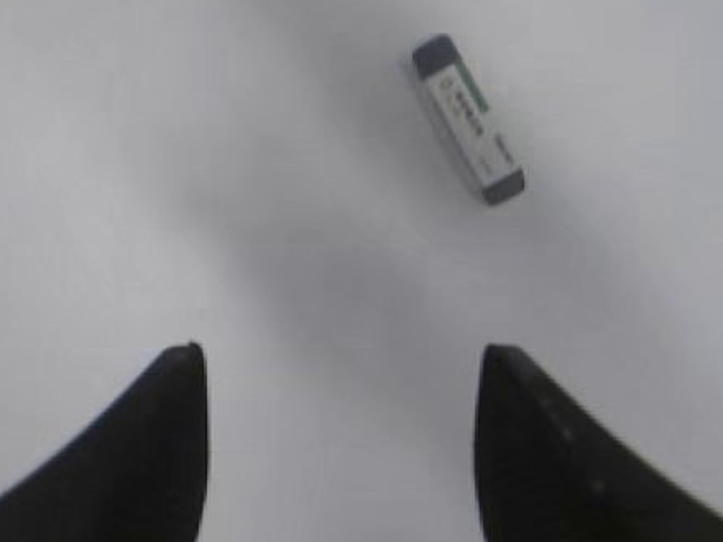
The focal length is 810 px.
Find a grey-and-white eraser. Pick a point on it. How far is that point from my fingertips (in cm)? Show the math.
Where the fingertips would meet: pixel (340, 401), depth ≈ 12.0 cm
Grey-and-white eraser: pixel (467, 109), depth ≈ 28.5 cm
Ahead = object depth − fingertip depth = 28.5 − 12.0 = 16.5 cm
Right of the fingertips ≈ 4.8 cm
Down from the fingertips ≈ -6.0 cm
Total distance = √(ahead² + right² + down²) = √(16.5² + 4.8² + (-6.0)²) = 18.2 cm
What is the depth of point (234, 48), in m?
0.288
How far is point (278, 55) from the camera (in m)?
0.289
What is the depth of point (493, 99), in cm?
29.5
